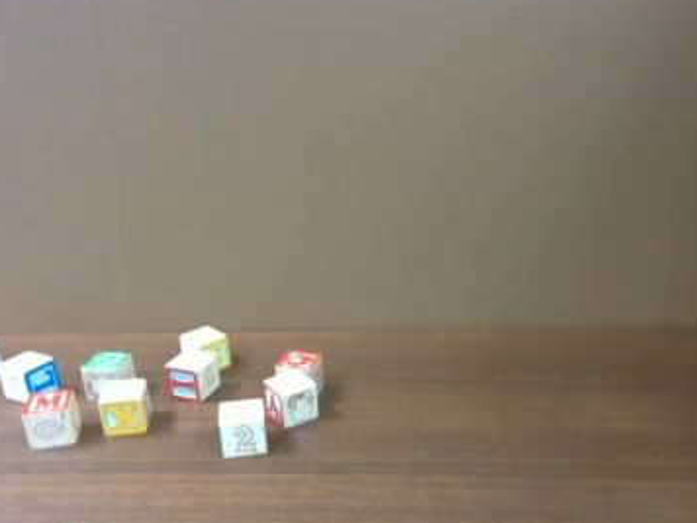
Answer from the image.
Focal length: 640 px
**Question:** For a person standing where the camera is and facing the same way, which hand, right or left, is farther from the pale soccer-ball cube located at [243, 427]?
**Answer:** right

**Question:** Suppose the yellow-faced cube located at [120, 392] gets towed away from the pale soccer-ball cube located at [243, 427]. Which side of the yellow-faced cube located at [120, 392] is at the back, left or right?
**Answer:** right

